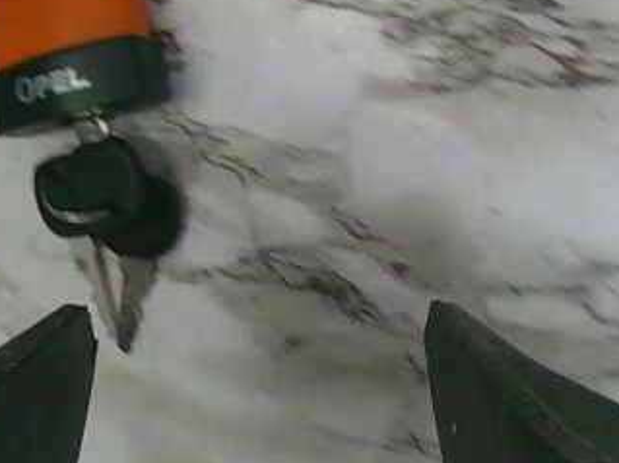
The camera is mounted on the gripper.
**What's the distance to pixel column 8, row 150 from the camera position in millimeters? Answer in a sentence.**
The z-distance from the camera to pixel column 8, row 150 is 219 mm.

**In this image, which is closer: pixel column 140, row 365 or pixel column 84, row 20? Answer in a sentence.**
Of pixel column 84, row 20 and pixel column 140, row 365, the one nearer the lens is pixel column 84, row 20.

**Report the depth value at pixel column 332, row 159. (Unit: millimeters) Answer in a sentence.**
In this image, the depth of pixel column 332, row 159 is roughly 193 mm.

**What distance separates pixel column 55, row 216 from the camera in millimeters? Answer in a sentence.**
Looking through the camera, pixel column 55, row 216 is about 200 mm away.

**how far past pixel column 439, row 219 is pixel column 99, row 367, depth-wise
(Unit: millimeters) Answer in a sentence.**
Relative to the camera, pixel column 99, row 367 is deeper than pixel column 439, row 219 by 36 mm.

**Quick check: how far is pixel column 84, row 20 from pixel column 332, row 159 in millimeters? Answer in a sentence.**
The estimated distance from pixel column 332, row 159 to pixel column 84, row 20 is 70 mm.

